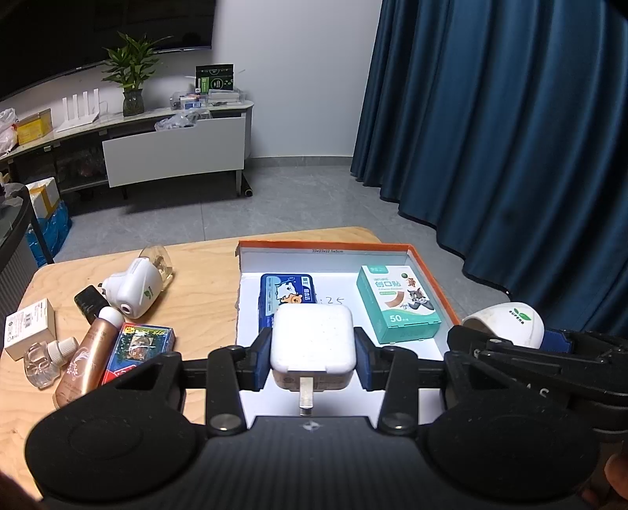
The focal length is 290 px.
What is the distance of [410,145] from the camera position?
1352mm

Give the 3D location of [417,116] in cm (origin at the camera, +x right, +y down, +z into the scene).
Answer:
(52.0, -76.3, 125.6)

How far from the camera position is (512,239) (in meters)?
0.922

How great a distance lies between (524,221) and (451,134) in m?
0.516

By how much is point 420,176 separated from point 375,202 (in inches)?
12.24

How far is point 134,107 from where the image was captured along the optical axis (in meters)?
0.997

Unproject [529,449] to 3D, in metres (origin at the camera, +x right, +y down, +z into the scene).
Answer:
(0.045, 0.038, 0.040)

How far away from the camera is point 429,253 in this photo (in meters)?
1.211

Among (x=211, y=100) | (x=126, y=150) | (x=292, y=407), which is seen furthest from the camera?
(x=211, y=100)

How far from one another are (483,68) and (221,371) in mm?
1341

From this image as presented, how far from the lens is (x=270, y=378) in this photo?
0.260 m

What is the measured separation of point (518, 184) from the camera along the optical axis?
81.4cm

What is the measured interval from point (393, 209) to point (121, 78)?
153.3 centimetres

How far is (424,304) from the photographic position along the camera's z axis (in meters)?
0.322

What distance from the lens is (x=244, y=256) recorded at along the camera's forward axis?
36.0 cm

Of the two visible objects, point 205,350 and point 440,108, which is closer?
point 205,350

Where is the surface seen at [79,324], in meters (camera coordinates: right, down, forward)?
(-0.285, 0.068, 0.267)

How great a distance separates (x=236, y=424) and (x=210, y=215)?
50.63 inches

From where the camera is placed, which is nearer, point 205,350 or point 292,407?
point 292,407

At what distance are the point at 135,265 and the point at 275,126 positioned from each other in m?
1.549

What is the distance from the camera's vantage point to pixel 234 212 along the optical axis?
1.281 m

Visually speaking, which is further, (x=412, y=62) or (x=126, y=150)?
(x=412, y=62)

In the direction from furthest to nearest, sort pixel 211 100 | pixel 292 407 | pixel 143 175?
pixel 211 100 > pixel 143 175 > pixel 292 407
